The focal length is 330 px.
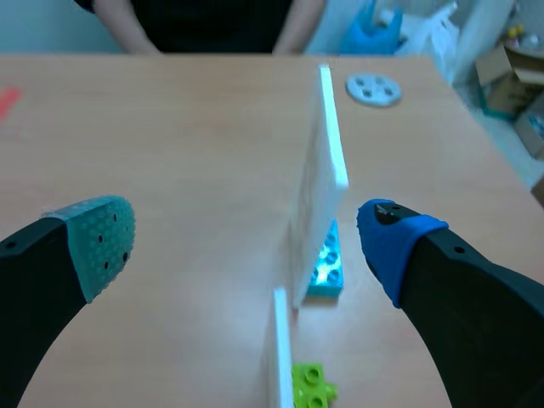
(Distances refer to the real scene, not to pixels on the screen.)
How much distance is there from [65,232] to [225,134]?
0.329 m

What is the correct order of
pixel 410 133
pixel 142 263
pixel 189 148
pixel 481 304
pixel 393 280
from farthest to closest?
pixel 410 133
pixel 189 148
pixel 142 263
pixel 393 280
pixel 481 304

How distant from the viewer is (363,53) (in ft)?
5.018

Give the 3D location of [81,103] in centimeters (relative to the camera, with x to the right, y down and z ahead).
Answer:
(-24.9, -12.6, 41.8)

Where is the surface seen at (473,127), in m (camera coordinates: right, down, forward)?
(0.266, -0.103, 0.448)

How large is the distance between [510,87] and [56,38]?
1746mm

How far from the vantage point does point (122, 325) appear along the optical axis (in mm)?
252

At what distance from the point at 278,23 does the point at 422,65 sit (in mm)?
291

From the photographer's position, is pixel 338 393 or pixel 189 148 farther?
pixel 189 148

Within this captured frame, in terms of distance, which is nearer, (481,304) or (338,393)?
(481,304)

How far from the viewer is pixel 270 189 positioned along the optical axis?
35.6 cm

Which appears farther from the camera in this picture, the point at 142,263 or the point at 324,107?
the point at 142,263

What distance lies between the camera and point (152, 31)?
2.149 feet

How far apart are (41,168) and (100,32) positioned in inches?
28.84

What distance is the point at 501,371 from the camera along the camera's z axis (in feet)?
0.217

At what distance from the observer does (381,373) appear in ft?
0.816

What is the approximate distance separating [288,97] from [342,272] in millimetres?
285

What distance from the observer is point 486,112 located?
158.5 cm

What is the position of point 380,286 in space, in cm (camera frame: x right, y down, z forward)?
(9.0, 7.4, 29.1)

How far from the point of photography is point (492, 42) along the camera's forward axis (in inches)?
63.64

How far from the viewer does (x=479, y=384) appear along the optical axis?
0.235 ft

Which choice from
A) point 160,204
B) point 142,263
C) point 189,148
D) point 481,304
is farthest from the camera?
point 189,148

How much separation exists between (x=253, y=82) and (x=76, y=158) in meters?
0.256
